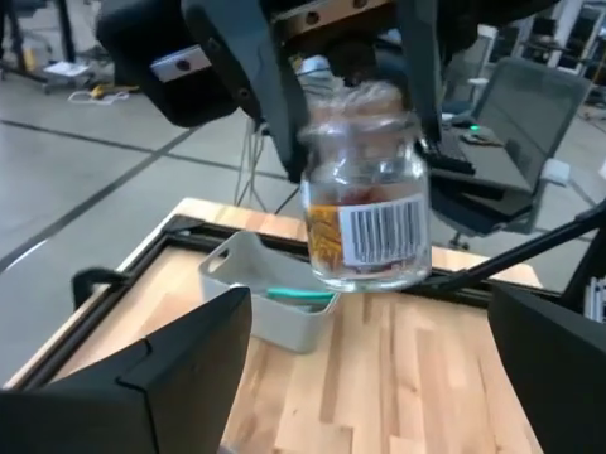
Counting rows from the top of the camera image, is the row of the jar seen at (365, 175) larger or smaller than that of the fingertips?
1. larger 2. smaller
2. smaller
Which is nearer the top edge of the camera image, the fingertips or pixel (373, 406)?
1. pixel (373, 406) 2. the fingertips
2. the fingertips
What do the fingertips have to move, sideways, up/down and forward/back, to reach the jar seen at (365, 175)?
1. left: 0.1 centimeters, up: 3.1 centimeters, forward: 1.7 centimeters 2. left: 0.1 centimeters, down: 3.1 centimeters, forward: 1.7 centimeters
1. left: 0.1 centimeters, up: 3.1 centimeters, forward: 1.7 centimeters
